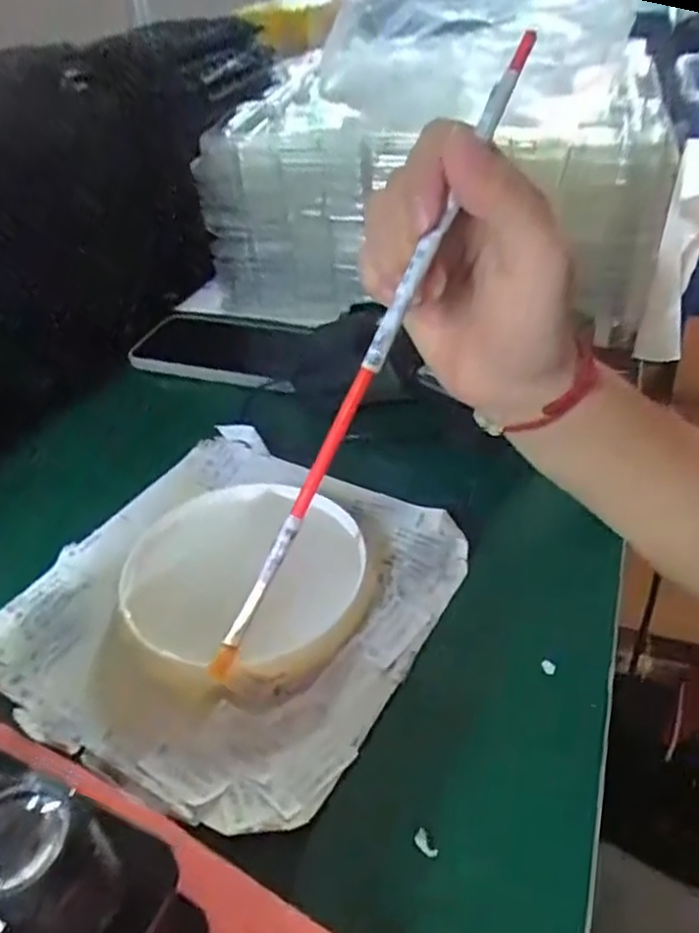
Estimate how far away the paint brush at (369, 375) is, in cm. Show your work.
Edges: (535, 31), (215, 679)
True span across the view ≈ 25.4 cm
Apparent span = √((535 - 215)² + (679 - 31)²) = 723 px
Focal length ≈ 690 px
Distance = focal length × true span / apparent span = 690 × 25.4 / 723 = 24.2 cm
